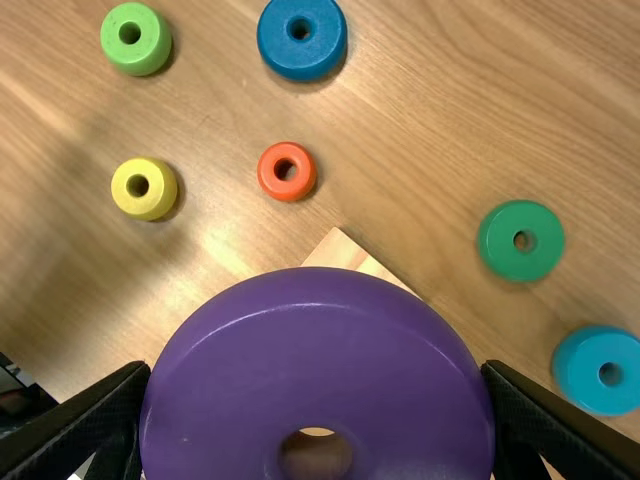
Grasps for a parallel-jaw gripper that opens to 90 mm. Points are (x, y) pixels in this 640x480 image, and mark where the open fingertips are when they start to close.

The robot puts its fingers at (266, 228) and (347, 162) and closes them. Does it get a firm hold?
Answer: No

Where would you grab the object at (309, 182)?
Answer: [[255, 200], [321, 146]]

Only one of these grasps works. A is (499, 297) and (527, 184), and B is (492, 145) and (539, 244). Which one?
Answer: A

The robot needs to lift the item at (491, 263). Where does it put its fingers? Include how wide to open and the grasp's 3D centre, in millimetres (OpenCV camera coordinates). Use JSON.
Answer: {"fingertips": [[513, 187], [514, 293]], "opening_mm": 78, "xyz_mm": [146, -1, 282]}

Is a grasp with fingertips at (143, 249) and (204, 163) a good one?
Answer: No

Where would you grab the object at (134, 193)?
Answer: [[139, 231], [162, 146]]

